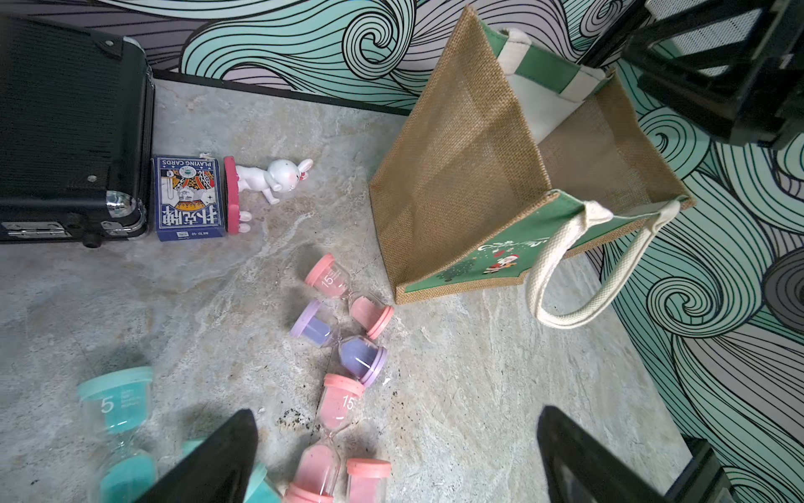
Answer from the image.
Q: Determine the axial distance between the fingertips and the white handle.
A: 13.7 cm.
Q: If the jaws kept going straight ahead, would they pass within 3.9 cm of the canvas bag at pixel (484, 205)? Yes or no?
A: No.
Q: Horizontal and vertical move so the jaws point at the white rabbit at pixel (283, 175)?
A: Left 13.6 cm, then up 1.6 cm.
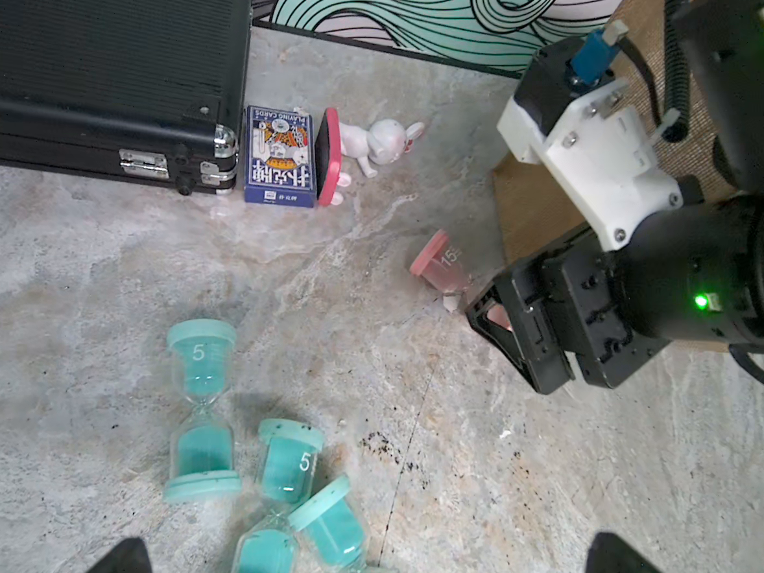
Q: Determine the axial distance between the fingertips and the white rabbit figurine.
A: 35.1 cm.
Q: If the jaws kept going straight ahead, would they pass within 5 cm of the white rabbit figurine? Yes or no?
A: Yes.
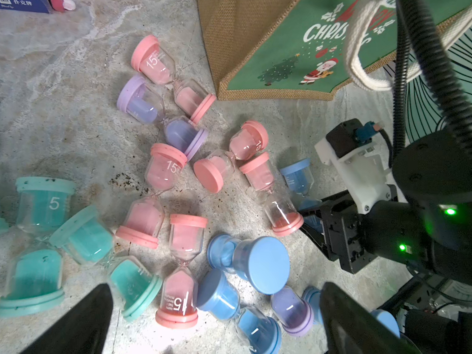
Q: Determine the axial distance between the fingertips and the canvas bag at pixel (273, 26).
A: 16.6 cm.
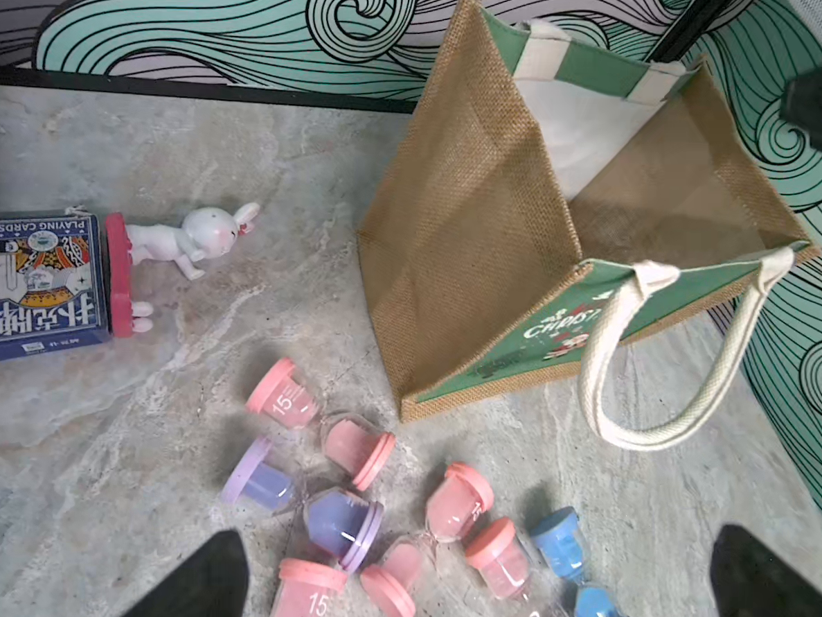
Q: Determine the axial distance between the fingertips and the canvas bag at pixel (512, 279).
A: 17.6 cm.
